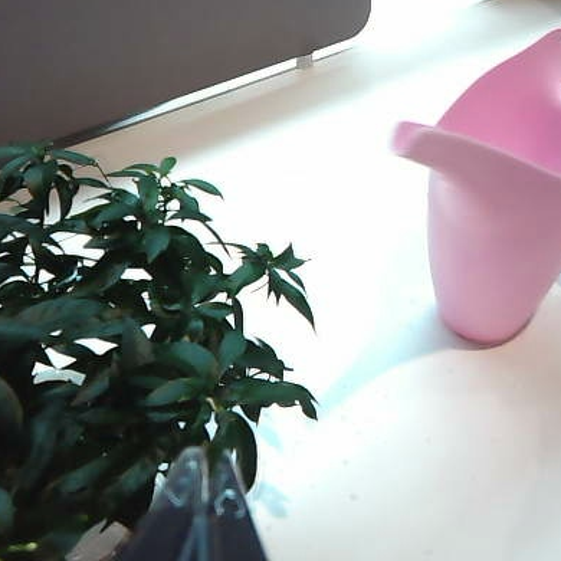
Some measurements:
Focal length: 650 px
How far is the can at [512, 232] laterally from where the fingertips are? About 0.165 m right, I think.
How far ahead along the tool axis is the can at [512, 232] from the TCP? Approximately 0.311 m.
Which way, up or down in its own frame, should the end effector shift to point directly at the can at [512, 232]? Move the gripper down.
